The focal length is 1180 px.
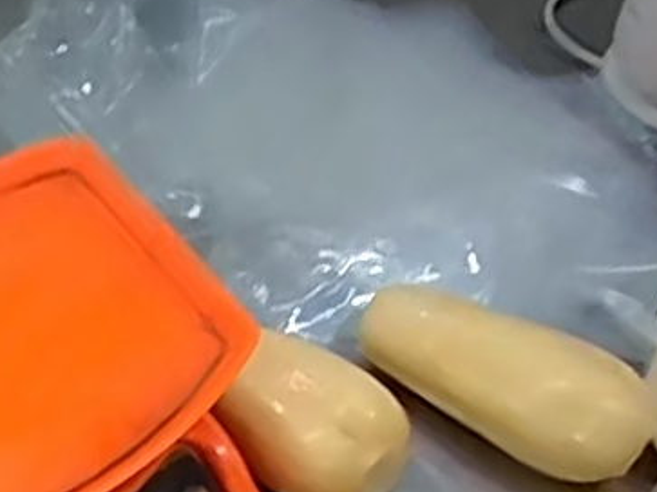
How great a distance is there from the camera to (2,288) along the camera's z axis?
24.07 inches

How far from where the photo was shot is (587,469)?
26.26 inches

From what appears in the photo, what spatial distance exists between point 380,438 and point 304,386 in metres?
0.049

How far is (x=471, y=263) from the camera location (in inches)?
30.61

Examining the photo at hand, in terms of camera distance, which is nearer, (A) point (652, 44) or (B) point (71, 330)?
(B) point (71, 330)

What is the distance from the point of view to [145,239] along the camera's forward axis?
0.632m

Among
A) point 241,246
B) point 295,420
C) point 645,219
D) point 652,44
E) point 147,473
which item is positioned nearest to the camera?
point 147,473

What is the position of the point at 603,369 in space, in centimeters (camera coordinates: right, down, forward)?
(14.9, 6.8, 66.1)

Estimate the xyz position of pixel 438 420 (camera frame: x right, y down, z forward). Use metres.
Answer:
(0.065, 0.104, 0.705)

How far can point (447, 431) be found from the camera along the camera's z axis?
0.703m

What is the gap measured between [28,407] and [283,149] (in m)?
0.315

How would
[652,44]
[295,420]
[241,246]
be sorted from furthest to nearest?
[652,44] > [241,246] > [295,420]

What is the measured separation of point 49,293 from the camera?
610 mm

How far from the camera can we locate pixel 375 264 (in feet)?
2.554

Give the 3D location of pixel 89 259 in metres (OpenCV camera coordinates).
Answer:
(-0.127, 0.007, 0.622)

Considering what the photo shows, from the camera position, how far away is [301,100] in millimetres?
825

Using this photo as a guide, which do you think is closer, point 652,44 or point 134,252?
point 134,252

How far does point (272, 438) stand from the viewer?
24.81 inches

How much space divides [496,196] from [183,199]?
21.4cm

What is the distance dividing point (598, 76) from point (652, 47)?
96 mm

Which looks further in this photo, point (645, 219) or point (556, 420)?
point (645, 219)

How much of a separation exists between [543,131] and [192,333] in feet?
1.255

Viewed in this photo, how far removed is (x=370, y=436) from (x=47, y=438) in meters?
0.170
